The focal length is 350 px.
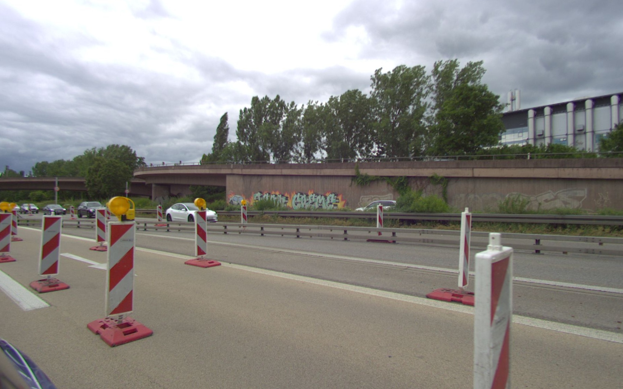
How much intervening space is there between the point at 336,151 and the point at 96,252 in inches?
1596

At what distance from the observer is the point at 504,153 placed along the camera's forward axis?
36151mm

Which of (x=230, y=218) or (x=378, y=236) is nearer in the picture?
(x=378, y=236)

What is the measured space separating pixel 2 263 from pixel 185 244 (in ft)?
16.8

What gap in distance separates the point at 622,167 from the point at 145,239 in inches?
1028

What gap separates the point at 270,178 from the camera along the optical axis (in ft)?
133

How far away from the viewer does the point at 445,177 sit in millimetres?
27436

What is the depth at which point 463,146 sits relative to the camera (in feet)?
124

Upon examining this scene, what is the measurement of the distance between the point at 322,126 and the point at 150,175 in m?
34.2

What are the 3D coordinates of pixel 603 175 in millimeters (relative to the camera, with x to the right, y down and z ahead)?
(17487, -1088, 21310)

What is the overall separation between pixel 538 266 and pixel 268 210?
17.5m

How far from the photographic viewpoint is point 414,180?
29.2m

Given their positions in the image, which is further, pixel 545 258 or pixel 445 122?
pixel 445 122

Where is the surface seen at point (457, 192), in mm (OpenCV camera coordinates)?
(11197, -125, 26988)

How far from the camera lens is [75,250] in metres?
11.2

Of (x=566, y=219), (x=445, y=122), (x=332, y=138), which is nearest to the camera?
(x=566, y=219)

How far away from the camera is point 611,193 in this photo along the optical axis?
21338 mm

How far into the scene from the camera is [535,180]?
78.0 feet

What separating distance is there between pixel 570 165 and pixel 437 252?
18.0 meters

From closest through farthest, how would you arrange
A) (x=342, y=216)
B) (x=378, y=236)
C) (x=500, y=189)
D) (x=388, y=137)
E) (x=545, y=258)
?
(x=545, y=258), (x=378, y=236), (x=342, y=216), (x=500, y=189), (x=388, y=137)

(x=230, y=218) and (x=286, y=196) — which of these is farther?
(x=286, y=196)

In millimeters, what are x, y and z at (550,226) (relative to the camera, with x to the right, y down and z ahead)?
(8926, 1180, 13250)

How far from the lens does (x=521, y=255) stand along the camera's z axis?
9.12 m
